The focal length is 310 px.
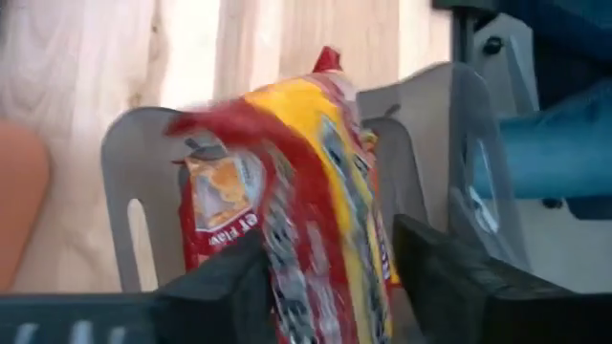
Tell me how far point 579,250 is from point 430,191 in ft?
3.45

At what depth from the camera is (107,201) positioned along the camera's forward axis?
211 mm

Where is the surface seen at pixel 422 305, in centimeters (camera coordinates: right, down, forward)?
(3.0, 3.5, 8.2)

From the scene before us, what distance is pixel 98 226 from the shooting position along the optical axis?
211 millimetres

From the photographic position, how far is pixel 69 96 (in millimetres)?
211

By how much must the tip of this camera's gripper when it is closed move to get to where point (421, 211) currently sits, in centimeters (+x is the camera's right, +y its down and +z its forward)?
(7.7, 0.9, 13.1)

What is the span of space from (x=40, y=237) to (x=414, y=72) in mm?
295

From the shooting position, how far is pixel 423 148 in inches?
9.59

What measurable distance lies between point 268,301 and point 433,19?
25.4cm

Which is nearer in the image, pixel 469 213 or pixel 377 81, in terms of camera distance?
pixel 469 213

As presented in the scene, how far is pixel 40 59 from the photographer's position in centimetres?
20.9

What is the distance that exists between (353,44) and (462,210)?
0.480 feet

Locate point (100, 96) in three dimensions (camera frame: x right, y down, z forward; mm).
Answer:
(-145, -55, 214)

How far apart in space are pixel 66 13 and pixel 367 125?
8.92 inches

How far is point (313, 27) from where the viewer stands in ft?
0.77

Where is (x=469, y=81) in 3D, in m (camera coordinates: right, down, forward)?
(0.131, -0.076, 0.251)

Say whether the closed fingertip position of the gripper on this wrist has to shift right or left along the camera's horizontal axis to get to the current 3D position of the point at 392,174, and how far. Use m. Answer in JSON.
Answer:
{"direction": "right", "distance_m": 0.055}

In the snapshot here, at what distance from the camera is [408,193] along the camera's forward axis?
9.43 inches

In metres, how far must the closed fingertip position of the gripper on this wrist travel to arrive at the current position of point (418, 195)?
0.15

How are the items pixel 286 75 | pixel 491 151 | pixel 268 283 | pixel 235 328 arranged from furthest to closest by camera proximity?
pixel 286 75
pixel 491 151
pixel 268 283
pixel 235 328

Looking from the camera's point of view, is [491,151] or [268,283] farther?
[491,151]

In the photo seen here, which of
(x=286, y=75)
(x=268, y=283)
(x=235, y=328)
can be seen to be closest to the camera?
(x=235, y=328)

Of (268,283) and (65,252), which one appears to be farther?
(65,252)

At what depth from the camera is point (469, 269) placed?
0.06 m

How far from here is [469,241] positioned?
0.671 feet

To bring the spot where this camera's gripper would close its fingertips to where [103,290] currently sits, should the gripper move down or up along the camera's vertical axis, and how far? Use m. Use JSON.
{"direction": "down", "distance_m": 0.060}

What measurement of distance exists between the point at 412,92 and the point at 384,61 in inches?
1.28
